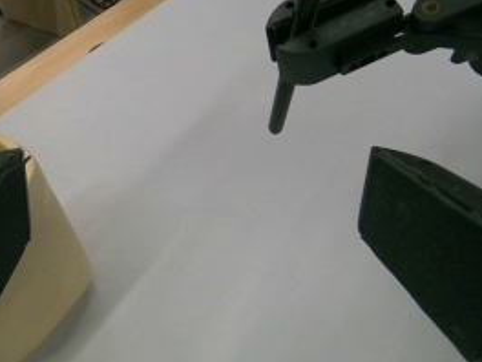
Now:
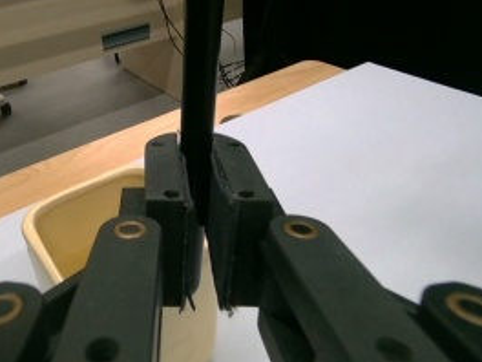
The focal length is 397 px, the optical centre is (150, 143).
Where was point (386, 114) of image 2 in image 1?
[240, 9]
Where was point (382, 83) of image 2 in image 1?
out of view
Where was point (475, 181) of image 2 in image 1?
hidden
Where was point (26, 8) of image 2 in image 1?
out of view
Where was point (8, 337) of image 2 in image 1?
on the gripper
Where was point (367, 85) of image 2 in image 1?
out of view
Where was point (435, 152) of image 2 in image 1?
hidden
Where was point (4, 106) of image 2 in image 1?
out of view
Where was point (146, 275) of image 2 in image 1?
on the gripper
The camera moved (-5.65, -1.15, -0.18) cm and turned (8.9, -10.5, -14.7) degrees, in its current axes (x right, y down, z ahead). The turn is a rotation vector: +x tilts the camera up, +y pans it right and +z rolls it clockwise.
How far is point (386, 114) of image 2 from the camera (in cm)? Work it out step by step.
In image 1: (240, 9)
Lens distortion: small
Without the rotation = (240, 9) rotated by (-8.9, 10.5, 14.7) degrees = (340, 105)
Parallax in x = 340 - 386 = -46 px
Pixels from centre = 340 - 150 = 190 px
Depth = (focal length · move right - pixels from centre · move ahead) / parallax = (397 · (-5.65) - 190 · (-0.18)) / (-46) = (-2243.05 - (-34.2)) / (-46) = -2208.85 / (-46) = 48.0 cm
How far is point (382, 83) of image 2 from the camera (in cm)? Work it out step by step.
In image 1: out of view, so can't triangulate
Depth ≈ 54.1 cm
